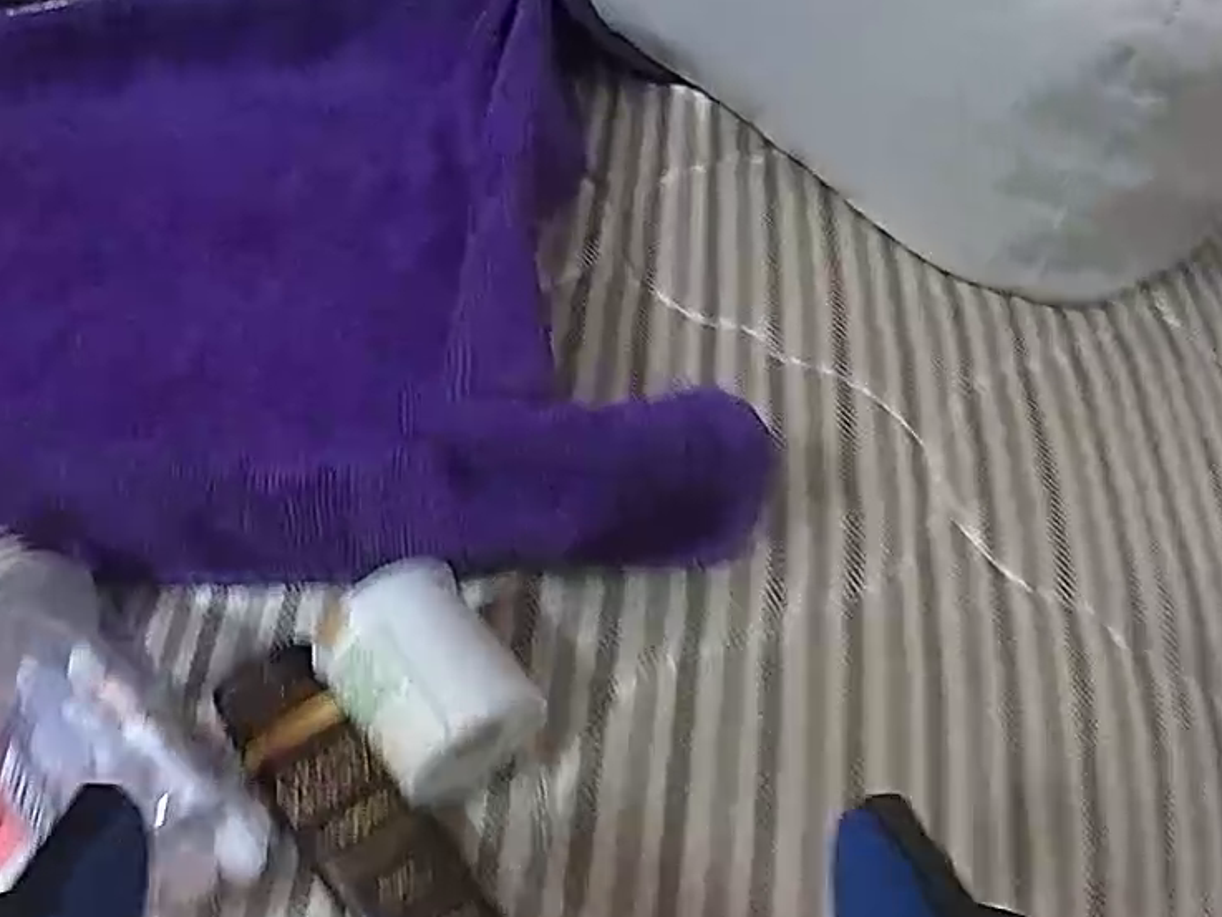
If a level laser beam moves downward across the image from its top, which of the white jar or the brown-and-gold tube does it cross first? The white jar
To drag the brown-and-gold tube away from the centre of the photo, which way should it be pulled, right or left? Left
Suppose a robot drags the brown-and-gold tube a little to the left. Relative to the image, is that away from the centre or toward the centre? Away from the centre
